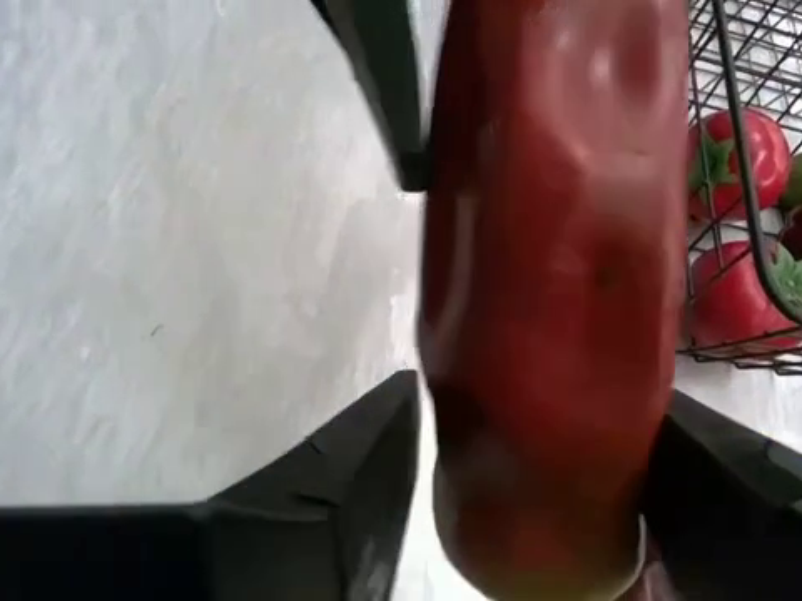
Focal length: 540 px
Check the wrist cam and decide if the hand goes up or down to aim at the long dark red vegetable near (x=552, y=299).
up
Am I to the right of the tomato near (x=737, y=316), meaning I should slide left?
no
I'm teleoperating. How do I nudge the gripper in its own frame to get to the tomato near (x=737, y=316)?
5.3 inches to the right, 2.1 inches down and 6.9 inches forward
